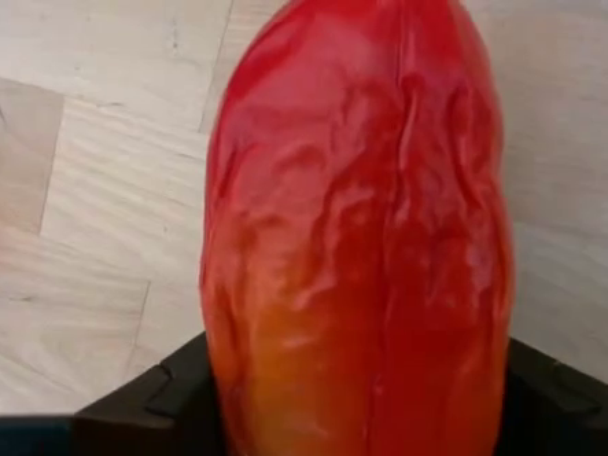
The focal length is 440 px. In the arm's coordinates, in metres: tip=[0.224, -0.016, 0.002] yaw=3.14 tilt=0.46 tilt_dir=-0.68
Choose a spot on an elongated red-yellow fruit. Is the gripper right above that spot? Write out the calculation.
Elongated red-yellow fruit: pixel (356, 282)
Where the gripper would land: (338, 324)
Gap right in the picture ~ 0.015 m
Gap up in the picture ~ 0.017 m
Picture right, in the arm's axes = (cos(yaw), sin(yaw)) = (cos(3.14), sin(3.14)) = (-1.000, 0.002)
Picture up, in the arm's axes = (-sin(yaw), cos(yaw)) = (-0.002, -1.000)
Move = gap right * picture right + gap up * picture up = 0.015 * (-1.000, 0.002) + 0.017 * (-0.002, -1.000) = (-0.015, -0.017) m
Target = tip + move = (0.224, -0.016) + (-0.015, -0.017) = (0.209, -0.033) m
Length of the move = sqrt((-0.015)**2 + (-0.017)**2) = 0.023 m
Lined up (within 0.02 m)? 0.023 >= 0.02, so no
